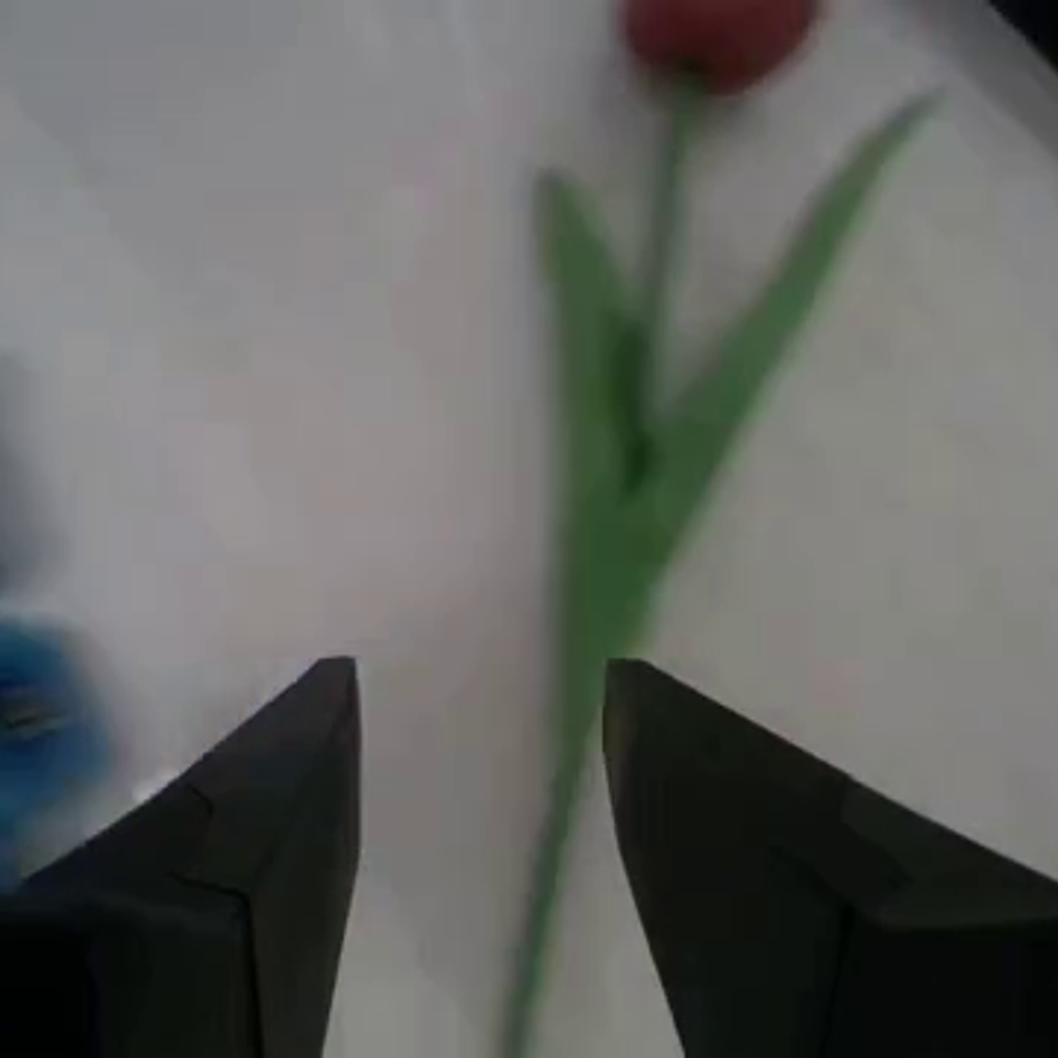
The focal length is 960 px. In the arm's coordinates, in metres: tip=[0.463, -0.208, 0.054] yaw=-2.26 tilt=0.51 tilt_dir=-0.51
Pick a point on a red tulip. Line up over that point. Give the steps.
Red tulip: at (721, 45)
Spot straight below the gripper: (492, 688)
Error right in the picture ≈ 0.039 m
Error up in the picture ≈ 0.107 m
Picture right, in the arm's axes = (cos(yaw), sin(yaw)) = (cos(-2.26), sin(-2.26)) = (-0.636, -0.772)
Picture up, in the arm's axes = (-sin(yaw), cos(yaw)) = (0.772, -0.636)
Move = error right · picture right + error up · picture up = 0.039 · (-0.636, -0.772) + 0.107 · (0.772, -0.636) = (0.058, -0.098) m
New position = tip + move = (0.463, -0.208) + (0.058, -0.098) = (0.521, -0.306) m
Distance to move = √(0.058² + (-0.098)²) = 0.114 m
Already lined up (within 0.02 m)? 0.114 ≥ 0.02, so no
